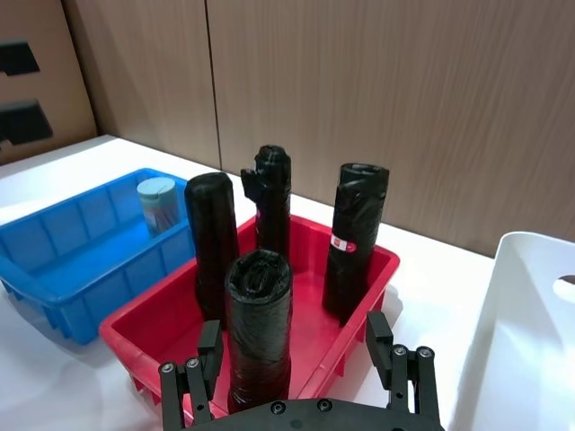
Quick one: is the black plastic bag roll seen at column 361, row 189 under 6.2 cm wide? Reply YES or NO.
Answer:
YES
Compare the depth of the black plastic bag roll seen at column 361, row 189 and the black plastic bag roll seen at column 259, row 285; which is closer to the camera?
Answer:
black plastic bag roll seen at column 259, row 285
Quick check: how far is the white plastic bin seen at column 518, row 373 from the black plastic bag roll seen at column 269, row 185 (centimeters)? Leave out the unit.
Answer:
30.0
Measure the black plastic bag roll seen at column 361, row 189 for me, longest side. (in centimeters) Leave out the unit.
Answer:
16.3
